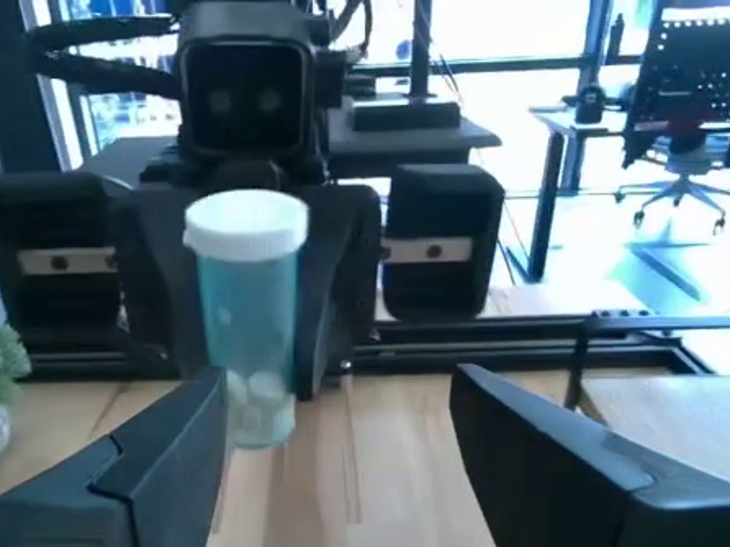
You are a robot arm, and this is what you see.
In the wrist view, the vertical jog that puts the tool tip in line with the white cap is 29 millimetres up.
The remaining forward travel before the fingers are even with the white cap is 19 millimetres.
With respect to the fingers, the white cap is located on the left.
